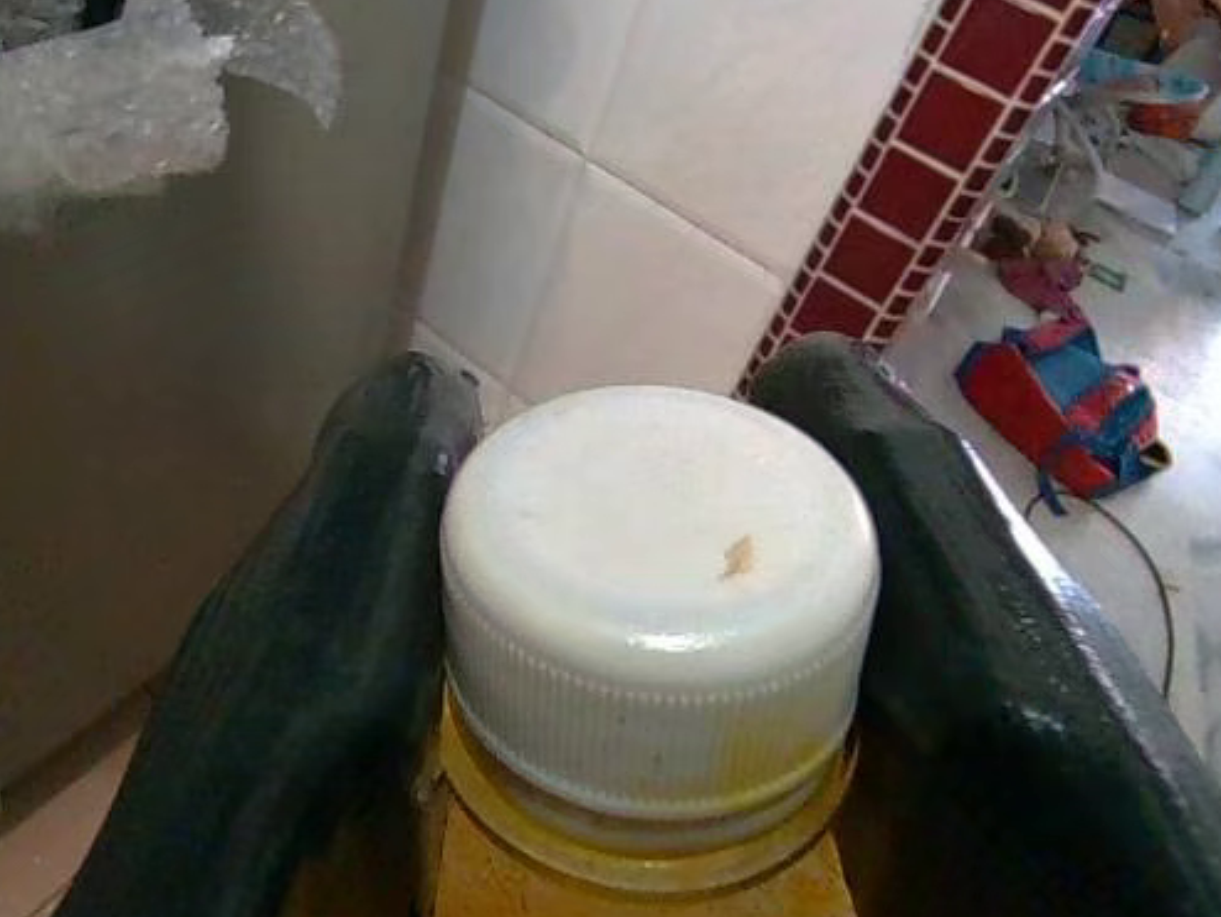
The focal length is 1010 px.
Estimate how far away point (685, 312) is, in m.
0.704
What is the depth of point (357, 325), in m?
0.736
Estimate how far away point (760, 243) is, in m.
0.645
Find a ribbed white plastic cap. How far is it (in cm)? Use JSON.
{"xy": [658, 557], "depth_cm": 6.0}
